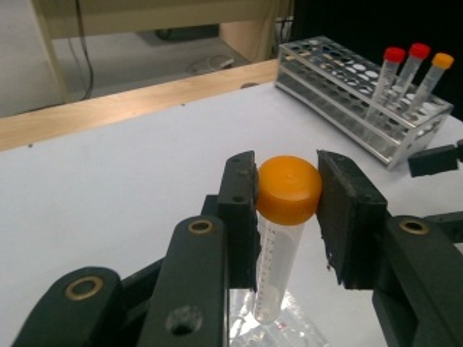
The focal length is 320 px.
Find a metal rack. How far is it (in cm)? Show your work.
Location: (327, 75)
Edges: (280, 61), (429, 142)
Size in pixels = sqrt((429 - 280)^2 + (142 - 61)^2) = 170 px
True size: about 25.3 cm
Depth = focal length * true size / size in pixels = 320 * 25.3 / 170 = 47.6 cm
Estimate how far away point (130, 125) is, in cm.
41.9
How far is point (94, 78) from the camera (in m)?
1.74
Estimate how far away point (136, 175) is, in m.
0.36
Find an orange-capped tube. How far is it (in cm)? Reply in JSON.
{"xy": [290, 177], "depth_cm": 10.2}
